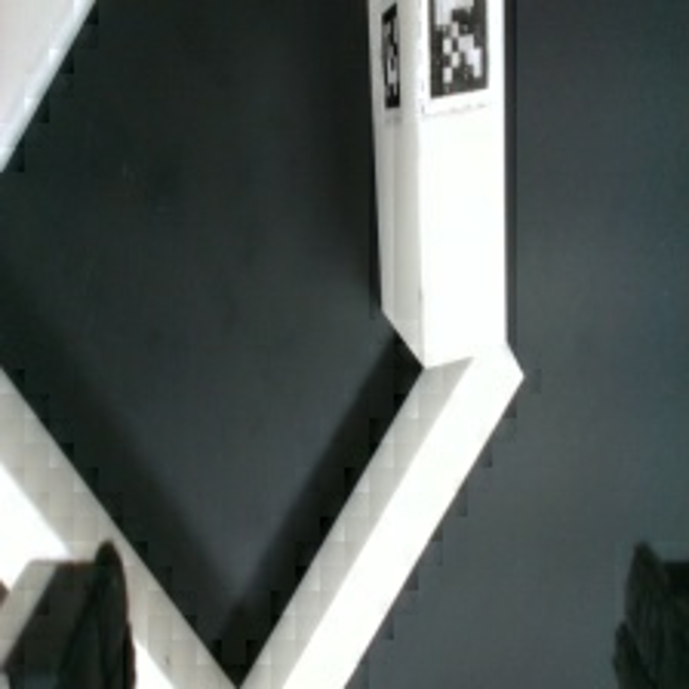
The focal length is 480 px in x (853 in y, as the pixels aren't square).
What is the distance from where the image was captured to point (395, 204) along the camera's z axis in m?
0.19

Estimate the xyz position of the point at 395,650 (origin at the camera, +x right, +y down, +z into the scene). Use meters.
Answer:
(0.023, 0.089, 0.248)

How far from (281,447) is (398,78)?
10.6 centimetres

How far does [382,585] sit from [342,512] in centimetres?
3.2

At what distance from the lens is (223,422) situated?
8.53 inches

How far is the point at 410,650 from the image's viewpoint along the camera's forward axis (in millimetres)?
250

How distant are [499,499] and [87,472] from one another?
194 mm

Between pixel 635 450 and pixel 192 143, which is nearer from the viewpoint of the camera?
pixel 192 143

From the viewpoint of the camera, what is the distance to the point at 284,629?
0.23 metres

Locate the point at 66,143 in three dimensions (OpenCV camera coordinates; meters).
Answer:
(-0.111, -0.043, 0.191)

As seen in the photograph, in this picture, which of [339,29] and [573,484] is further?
[573,484]

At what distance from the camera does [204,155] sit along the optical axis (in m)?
0.20

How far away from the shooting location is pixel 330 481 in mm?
230

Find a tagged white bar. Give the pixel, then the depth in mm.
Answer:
[435, 216], 165 mm

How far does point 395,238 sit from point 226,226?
0.07 meters

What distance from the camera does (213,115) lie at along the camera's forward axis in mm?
200

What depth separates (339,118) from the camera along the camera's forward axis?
8.27 inches
